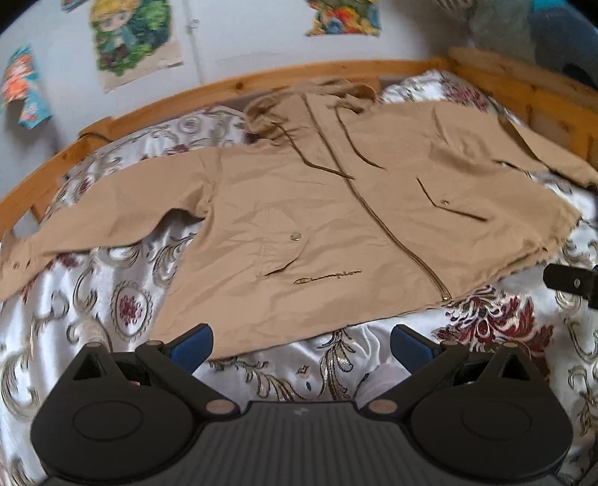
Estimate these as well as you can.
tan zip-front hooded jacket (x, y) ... (317, 209)
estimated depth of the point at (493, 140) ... 49 cm
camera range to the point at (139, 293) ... 36 cm
